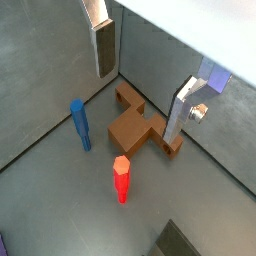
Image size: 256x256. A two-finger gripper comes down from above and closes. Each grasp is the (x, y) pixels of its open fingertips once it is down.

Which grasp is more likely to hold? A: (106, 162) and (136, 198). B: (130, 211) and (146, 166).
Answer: A

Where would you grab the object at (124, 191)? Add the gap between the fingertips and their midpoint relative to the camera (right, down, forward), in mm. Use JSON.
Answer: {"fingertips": [[107, 178], [136, 177]], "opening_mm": 44, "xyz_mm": [-4, 54, 231]}

